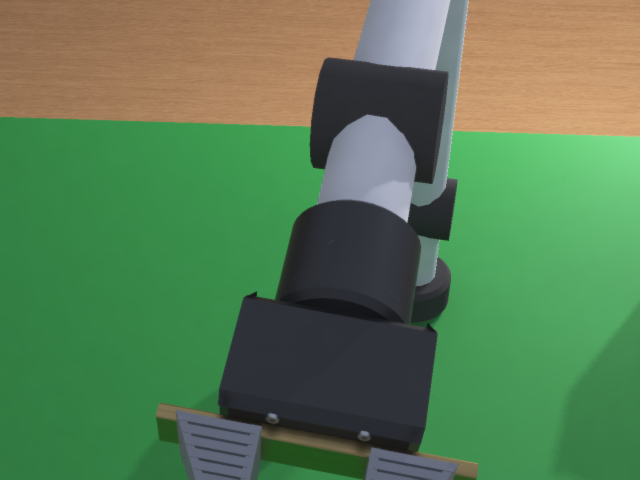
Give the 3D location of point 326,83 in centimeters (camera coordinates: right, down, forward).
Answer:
(0.3, -7.1, 47.8)

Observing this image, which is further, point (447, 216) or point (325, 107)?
point (447, 216)

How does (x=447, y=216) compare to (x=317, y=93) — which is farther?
(x=447, y=216)

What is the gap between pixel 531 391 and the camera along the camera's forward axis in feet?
2.932

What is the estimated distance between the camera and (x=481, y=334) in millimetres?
943

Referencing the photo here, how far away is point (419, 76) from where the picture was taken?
1.573 ft

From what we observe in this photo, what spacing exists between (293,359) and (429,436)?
48.6cm

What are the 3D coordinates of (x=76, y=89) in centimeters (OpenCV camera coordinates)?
(-57.4, -35.5, 249.2)

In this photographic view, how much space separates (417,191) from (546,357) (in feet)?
0.634

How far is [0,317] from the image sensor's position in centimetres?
94.8

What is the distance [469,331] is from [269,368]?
57.5 cm

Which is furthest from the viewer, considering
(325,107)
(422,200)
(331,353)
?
(422,200)

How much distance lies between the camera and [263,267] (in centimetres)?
100.4

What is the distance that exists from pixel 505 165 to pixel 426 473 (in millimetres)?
790

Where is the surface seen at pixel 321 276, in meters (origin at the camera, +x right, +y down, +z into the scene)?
(0.001, 0.014, 0.411)

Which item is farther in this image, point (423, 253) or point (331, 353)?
point (423, 253)

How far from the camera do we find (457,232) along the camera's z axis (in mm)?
1047

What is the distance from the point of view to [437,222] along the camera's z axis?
2.879ft

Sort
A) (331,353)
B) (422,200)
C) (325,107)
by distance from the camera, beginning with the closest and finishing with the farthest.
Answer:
(331,353) → (325,107) → (422,200)

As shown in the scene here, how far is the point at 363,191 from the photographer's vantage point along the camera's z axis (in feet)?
1.463

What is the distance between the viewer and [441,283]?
0.940m

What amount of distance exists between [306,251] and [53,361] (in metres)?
0.545

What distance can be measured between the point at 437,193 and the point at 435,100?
40.4 centimetres
